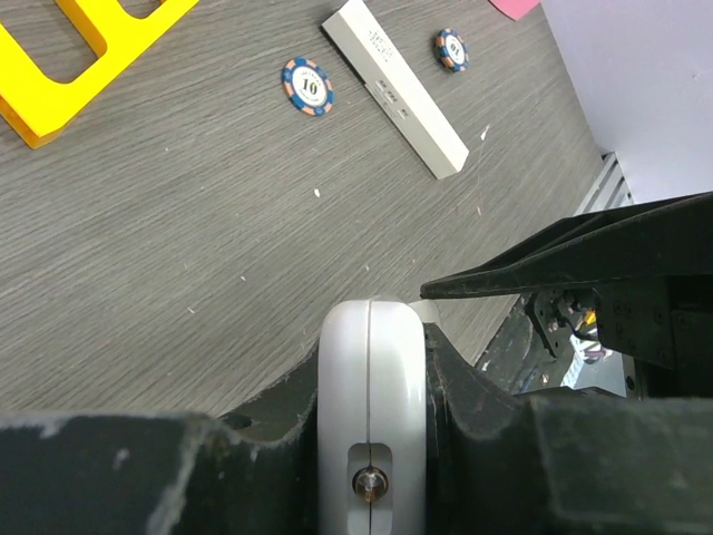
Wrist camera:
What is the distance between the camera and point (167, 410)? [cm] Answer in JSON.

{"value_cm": 23.8}

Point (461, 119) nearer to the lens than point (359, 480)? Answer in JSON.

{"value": false}

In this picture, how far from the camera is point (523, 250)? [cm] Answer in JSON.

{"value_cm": 19.9}

